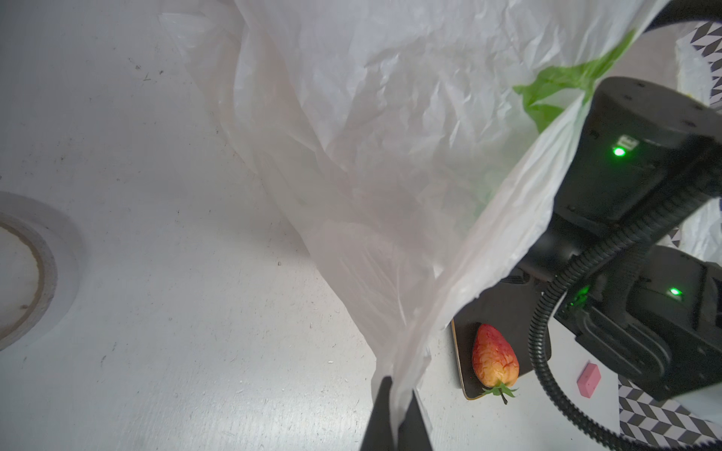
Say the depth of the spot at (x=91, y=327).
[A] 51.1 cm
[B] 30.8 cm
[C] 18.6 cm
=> C
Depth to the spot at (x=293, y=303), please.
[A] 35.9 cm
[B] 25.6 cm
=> B
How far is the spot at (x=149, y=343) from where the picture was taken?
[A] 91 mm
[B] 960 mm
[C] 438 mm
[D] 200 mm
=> D
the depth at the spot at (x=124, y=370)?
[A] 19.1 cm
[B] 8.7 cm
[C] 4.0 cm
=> A
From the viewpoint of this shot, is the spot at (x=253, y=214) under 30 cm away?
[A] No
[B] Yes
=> B
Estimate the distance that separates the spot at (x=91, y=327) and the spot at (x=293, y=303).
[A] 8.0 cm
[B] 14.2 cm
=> B
